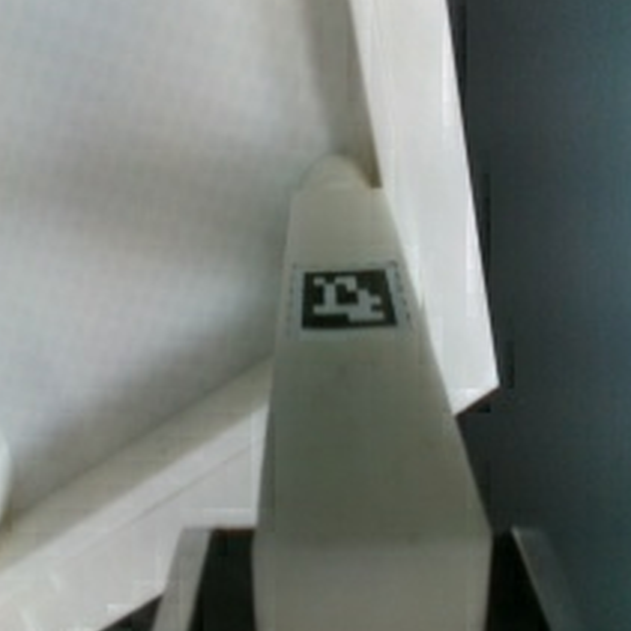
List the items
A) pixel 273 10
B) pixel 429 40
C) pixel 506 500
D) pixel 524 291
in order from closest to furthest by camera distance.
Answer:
pixel 429 40 < pixel 273 10 < pixel 524 291 < pixel 506 500

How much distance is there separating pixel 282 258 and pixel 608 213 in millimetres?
130

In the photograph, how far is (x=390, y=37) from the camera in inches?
5.71

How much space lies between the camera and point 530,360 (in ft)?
0.652

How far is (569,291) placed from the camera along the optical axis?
192 mm

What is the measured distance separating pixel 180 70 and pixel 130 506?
9.4 cm

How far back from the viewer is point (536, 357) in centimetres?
19.8

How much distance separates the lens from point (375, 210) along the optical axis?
13.6 centimetres

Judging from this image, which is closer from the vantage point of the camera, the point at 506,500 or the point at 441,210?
the point at 441,210

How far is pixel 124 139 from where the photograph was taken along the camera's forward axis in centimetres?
17.8

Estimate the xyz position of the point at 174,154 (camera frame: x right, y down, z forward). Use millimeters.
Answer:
(-53, -34, 179)

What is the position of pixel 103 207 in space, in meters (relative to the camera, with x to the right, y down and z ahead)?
(-0.081, -0.023, 0.183)

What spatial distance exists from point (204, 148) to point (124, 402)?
2.79 inches

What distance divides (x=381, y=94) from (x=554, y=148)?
0.078 m

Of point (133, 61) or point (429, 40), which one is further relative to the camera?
point (133, 61)

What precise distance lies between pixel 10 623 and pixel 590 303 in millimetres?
246

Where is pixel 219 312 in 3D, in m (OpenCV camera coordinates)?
(-0.039, -0.001, 0.192)

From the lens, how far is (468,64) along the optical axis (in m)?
0.174

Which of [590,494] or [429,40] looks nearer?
[429,40]

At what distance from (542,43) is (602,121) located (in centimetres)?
3.0

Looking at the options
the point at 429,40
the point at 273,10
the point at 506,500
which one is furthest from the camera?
the point at 506,500

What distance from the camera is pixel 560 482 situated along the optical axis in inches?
8.31

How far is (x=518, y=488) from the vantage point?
21.2cm
